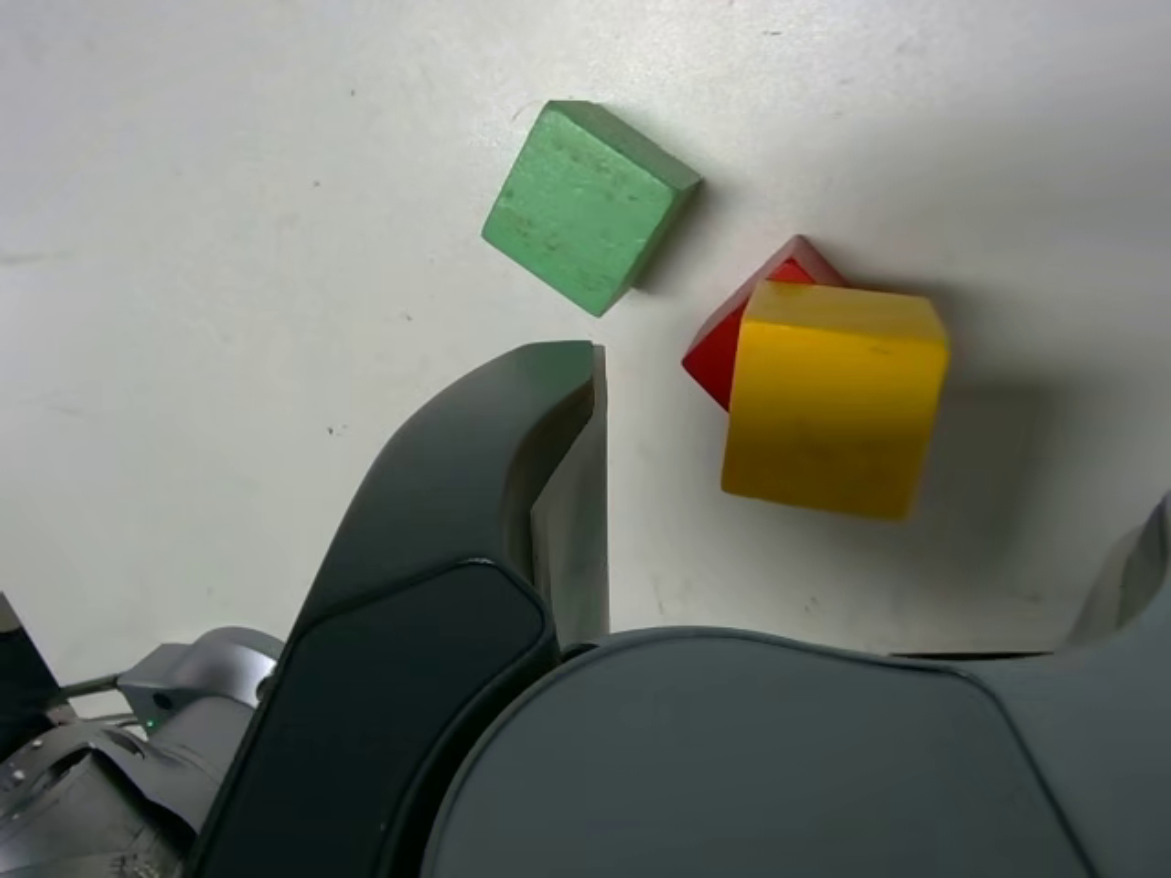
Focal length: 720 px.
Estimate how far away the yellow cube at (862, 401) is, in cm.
13.8
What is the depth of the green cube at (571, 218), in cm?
20.0
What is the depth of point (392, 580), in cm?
7.5
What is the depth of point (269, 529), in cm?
32.6
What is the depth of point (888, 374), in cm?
13.6
